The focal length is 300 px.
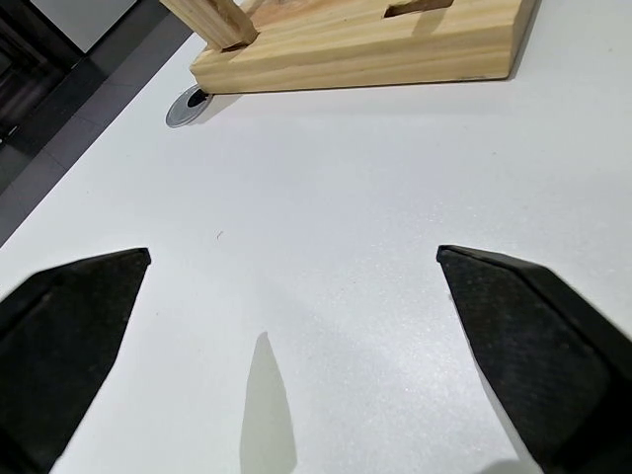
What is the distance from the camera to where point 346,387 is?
0.113 meters

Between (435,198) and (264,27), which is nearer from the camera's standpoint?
(435,198)

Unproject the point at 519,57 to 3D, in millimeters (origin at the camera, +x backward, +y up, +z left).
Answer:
(-152, 97, -107)

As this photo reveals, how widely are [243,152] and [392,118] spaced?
0.114 meters

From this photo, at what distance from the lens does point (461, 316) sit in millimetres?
84

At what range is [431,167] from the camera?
141mm

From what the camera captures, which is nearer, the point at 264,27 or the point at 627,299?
the point at 627,299

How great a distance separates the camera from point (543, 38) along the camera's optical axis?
0.152 meters

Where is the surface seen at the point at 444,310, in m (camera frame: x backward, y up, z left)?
(-0.110, -0.023, -0.049)

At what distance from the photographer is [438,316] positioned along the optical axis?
11.0 centimetres

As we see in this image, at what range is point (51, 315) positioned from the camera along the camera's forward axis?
62 millimetres

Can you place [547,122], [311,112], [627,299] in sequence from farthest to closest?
1. [311,112]
2. [547,122]
3. [627,299]

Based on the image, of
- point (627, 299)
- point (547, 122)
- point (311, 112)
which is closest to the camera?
point (627, 299)

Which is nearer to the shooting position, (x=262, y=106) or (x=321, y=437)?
(x=321, y=437)

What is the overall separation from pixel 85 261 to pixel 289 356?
0.278ft

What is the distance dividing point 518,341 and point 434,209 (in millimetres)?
75

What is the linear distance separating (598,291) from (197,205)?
0.220m

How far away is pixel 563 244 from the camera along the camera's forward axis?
10.3 cm

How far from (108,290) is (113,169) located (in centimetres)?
30.6

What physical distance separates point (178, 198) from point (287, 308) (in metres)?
0.150

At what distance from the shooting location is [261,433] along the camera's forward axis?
0.388ft

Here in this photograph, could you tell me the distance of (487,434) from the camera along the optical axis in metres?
0.088

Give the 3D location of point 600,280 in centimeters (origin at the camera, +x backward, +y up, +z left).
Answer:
(-9.4, -1.1, -9.1)
